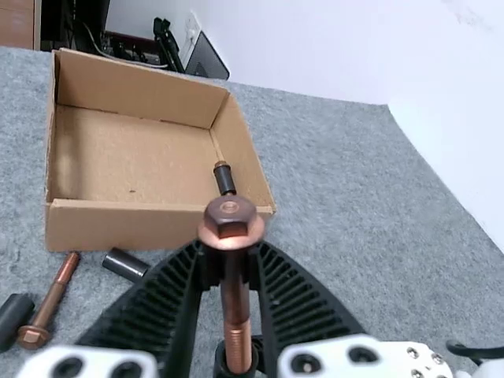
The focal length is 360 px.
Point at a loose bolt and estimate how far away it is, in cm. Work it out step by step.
Location: (48, 302)
Edge pixels: (26, 347), (74, 271)
Span in the image = √((74 - 26)² + (347 - 271)²) = 90 px
Physical span ≈ 6.4 cm
Depth = focal length · physical span / span in the image = 360 · 6.4 / 90 = 25.6 cm
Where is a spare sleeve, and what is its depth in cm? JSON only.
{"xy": [126, 264], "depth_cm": 30.1}
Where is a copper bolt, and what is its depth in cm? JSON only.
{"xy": [233, 314], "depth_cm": 13.1}
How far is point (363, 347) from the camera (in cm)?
7.6
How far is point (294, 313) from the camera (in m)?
0.09
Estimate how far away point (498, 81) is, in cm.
56.8
